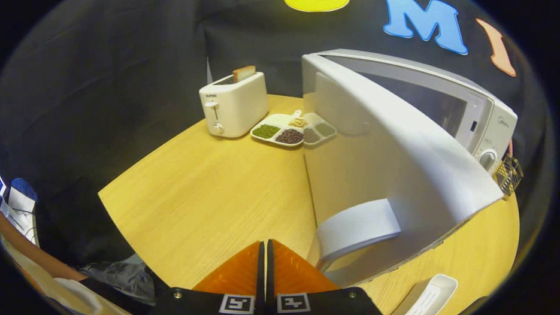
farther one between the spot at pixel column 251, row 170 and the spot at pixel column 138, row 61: spot at pixel column 138, row 61
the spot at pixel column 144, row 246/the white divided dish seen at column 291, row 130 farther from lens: white divided dish seen at column 291, row 130
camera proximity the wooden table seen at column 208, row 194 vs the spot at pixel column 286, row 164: wooden table seen at column 208, row 194
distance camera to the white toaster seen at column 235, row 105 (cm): 46.4
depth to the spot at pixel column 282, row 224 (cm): 30.0
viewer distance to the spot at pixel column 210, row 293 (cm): 6.1
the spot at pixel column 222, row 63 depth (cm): 85.0
